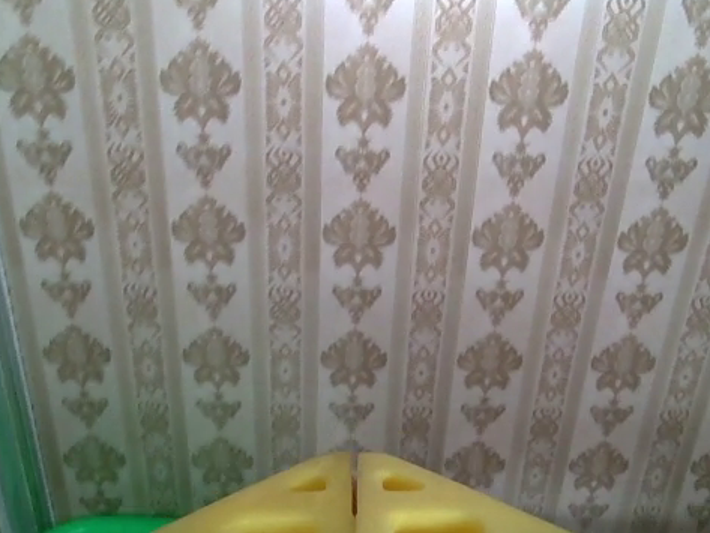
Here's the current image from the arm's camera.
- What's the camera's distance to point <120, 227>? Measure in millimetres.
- About 542 millimetres
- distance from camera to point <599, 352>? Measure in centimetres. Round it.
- About 61 centimetres
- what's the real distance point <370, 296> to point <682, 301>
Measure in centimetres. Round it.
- About 31 centimetres
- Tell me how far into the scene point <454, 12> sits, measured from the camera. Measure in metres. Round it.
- About 0.48 metres
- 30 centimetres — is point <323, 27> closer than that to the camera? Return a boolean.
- False
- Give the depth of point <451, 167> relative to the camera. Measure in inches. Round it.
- About 21 inches
